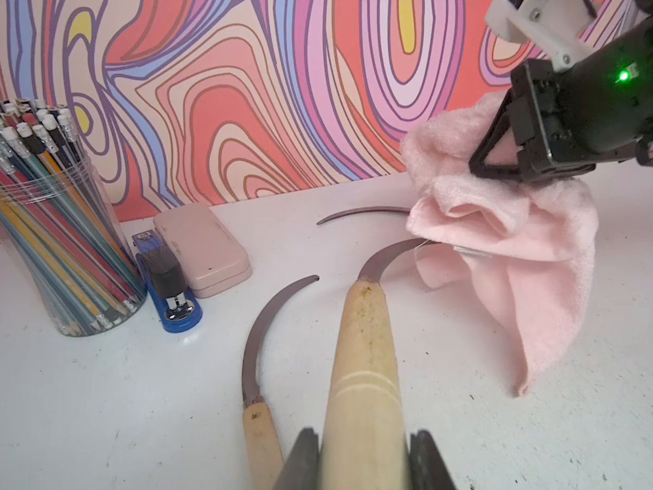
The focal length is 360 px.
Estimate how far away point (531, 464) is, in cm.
25.4
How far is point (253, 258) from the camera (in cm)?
44.8
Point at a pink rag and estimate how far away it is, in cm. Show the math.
Location: (526, 228)
Edge pixels: (416, 126), (581, 324)
Size in the image = sqrt((581 - 416)^2 + (324 - 126)^2) = 258 px
True size ≈ 21.6 cm
Distance from the camera = focal length * true size / size in the image = 360 * 21.6 / 258 = 30.1 cm
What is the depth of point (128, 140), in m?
0.51
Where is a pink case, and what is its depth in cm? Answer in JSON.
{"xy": [210, 252], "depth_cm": 40.4}
